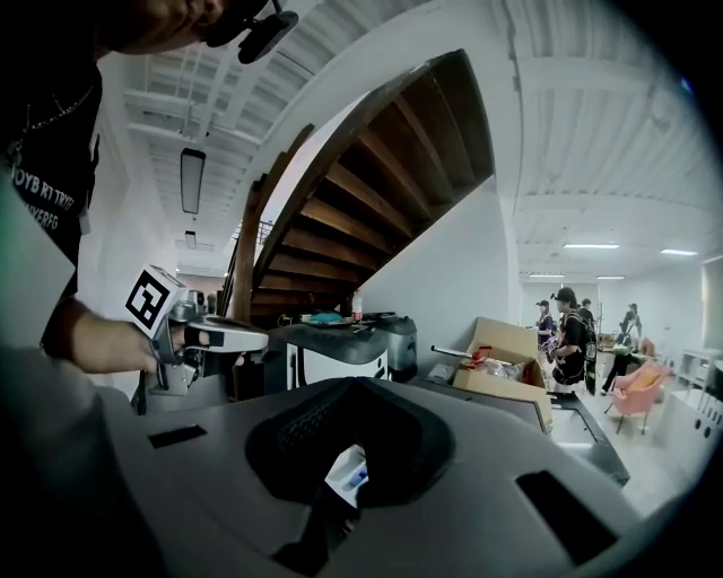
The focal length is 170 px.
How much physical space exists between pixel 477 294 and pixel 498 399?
44.33 inches

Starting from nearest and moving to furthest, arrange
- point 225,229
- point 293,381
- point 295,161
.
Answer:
point 293,381, point 295,161, point 225,229

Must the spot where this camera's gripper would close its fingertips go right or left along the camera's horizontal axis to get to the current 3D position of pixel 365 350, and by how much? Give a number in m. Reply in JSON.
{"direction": "right", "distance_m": 0.042}

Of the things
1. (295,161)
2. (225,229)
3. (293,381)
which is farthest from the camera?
(225,229)

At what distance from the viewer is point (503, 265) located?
4.223 feet

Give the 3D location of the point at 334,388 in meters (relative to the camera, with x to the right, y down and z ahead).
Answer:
(-0.014, 0.059, 0.096)

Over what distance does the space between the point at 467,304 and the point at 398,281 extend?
767 millimetres

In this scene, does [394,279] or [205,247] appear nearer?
[394,279]

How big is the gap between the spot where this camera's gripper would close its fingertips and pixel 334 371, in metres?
0.658

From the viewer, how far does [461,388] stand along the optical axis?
666 mm

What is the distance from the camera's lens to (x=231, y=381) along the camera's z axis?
1459mm

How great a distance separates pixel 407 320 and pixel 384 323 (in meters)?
0.226

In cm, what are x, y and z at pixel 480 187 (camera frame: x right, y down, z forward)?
(125.4, -107.2, 135.7)

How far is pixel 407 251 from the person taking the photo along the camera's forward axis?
1830mm

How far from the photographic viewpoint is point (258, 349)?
7.77 inches

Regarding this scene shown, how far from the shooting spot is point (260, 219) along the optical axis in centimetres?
140.0

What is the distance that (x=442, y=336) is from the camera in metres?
1.600

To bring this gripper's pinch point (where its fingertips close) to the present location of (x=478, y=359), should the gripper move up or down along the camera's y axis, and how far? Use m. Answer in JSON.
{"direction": "down", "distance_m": 0.360}

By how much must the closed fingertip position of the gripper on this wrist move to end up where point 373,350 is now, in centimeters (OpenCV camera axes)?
(8.3, 23.1, 70.5)

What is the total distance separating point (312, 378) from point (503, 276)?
1735 mm

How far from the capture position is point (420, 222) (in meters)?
1.687

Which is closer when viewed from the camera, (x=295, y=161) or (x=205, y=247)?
(x=295, y=161)

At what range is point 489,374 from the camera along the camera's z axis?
79.6 centimetres

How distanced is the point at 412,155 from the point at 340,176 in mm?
543

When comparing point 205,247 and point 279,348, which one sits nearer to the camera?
point 279,348

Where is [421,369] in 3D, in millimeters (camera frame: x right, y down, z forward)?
(692, 832, 1688)

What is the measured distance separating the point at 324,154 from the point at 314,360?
1.092m
